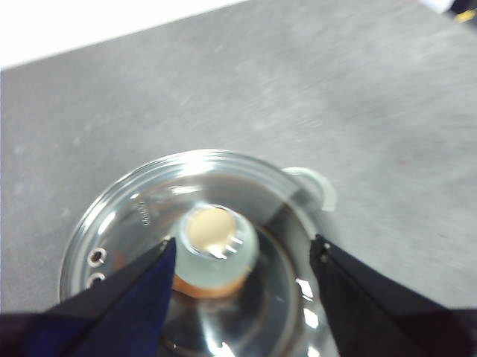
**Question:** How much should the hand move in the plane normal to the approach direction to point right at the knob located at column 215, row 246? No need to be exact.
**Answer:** left: 2 centimetres, down: 6 centimetres

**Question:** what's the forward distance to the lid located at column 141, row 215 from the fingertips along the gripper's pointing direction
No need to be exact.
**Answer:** 19 centimetres

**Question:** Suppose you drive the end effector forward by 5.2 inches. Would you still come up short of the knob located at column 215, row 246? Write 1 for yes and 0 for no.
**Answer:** 0

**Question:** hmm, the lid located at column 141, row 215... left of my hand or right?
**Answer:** left

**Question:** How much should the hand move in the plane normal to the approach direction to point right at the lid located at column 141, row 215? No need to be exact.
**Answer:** left: 10 centimetres, down: 8 centimetres

